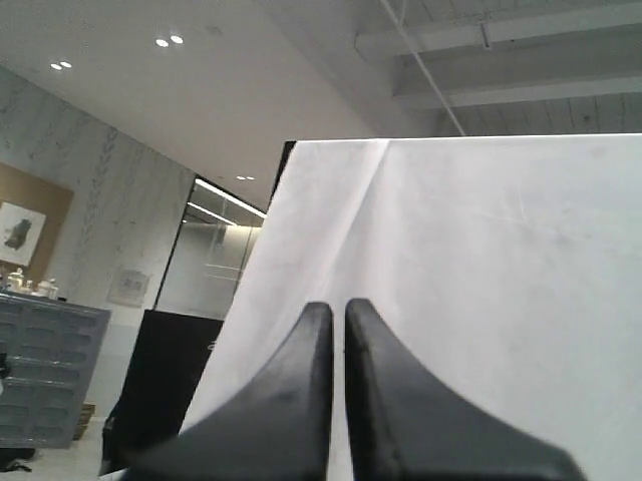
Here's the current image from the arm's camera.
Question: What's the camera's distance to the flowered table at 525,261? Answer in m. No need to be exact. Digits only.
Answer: Not in this picture.

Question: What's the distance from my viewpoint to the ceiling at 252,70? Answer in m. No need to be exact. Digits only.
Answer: 3.6

